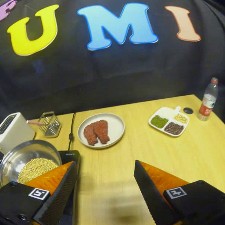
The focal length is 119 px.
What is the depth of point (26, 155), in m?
0.328
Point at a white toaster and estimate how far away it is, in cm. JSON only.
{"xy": [12, 132], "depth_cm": 40.4}
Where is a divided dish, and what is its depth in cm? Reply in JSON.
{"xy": [169, 121], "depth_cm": 46.6}
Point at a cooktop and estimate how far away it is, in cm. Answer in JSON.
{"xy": [70, 155], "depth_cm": 37.4}
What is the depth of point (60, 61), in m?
0.505
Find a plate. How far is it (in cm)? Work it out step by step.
Position in the image: (116, 121)
Endpoints: (77, 131), (124, 131)
Span in the image = 124 − 77 = 47 px
Physical span ≈ 21.1 cm
Depth = focal length × physical span ÷ span in the image = 119 × 21.1 ÷ 47 = 53.4 cm
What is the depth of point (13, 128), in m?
0.415
